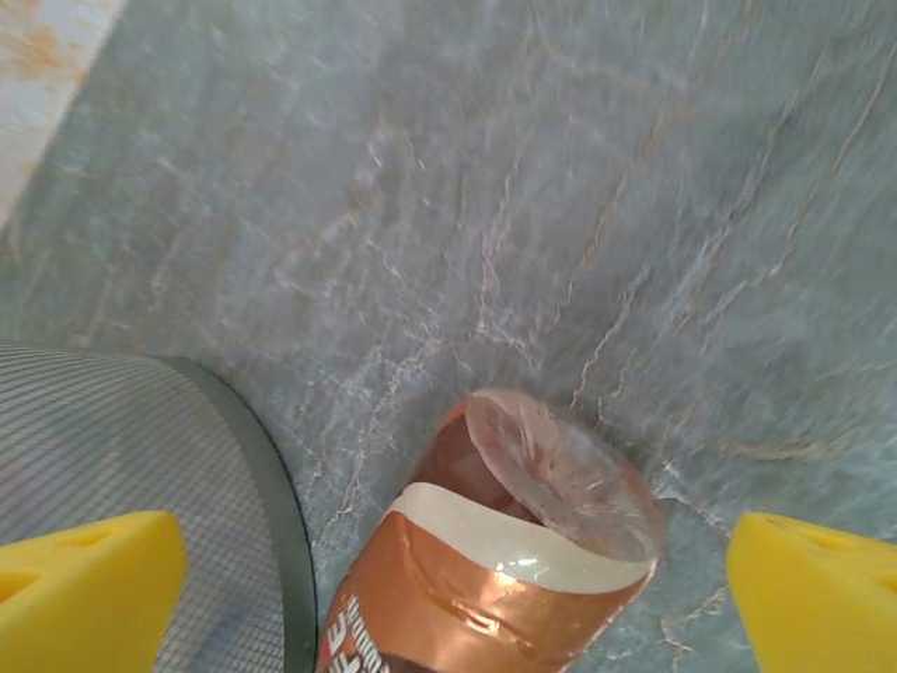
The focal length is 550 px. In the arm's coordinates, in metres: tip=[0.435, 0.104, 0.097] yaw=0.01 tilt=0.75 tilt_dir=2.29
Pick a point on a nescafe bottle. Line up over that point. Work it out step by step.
Nescafe bottle: pixel (522, 536)
Spot straight below the gripper: (497, 518)
Error right in the picture: about 0.005 m
Error up in the picture: about -0.002 m
Picture right, in the arm's axes = (cos(yaw), sin(yaw)) = (cos(0.01), sin(0.01)) = (1.000, 0.010)
Picture up, in the arm's axes = (-sin(yaw), cos(yaw)) = (-0.010, 1.000)
Move = error right * picture right + error up * picture up = 0.005 * (1.000, 0.010) + (-0.002) * (-0.010, 1.000) = (0.005, -0.002) m
New position = tip + move = (0.435, 0.104) + (0.005, -0.002) = (0.440, 0.102) m
Distance to move = sqrt(0.005^2 + (-0.002)^2) = 0.005 m
Lined up already (within 0.02 m)? 0.005 < 0.02, so yes
